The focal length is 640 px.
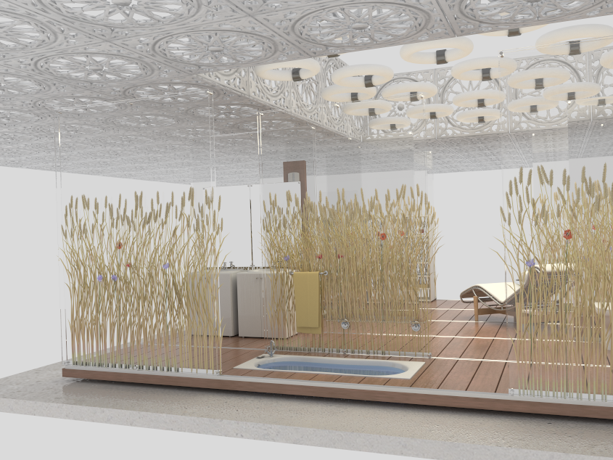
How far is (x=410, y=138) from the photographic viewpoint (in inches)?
253

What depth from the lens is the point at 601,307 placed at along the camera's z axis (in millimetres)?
4682

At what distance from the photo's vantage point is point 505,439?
4434mm

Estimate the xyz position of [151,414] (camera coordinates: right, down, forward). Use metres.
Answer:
(-1.28, 1.53, 5.27)

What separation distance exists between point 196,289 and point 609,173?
3522mm

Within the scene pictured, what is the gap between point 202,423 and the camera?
5.10 metres

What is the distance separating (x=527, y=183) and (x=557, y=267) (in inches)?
25.6

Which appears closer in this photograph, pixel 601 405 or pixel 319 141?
pixel 601 405

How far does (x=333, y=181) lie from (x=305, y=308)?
136cm

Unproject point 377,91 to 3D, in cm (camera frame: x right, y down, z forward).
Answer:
(128, -252, 1172)

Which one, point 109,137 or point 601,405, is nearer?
point 601,405

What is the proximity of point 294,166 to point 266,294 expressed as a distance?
1416 millimetres

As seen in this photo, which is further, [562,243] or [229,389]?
[229,389]

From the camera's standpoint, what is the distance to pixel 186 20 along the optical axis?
4474 millimetres

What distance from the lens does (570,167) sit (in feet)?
15.6

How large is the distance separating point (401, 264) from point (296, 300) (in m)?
1.17

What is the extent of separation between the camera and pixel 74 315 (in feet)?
21.0

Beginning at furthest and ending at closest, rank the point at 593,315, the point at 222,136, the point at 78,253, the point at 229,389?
the point at 222,136
the point at 78,253
the point at 229,389
the point at 593,315

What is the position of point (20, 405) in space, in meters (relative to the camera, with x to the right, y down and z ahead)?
(-2.61, 1.60, 5.78)

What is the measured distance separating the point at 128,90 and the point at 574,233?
4.43 meters

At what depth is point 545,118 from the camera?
480 cm

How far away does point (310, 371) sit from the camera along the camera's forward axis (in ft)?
19.2

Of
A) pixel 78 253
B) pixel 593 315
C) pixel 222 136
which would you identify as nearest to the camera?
pixel 593 315
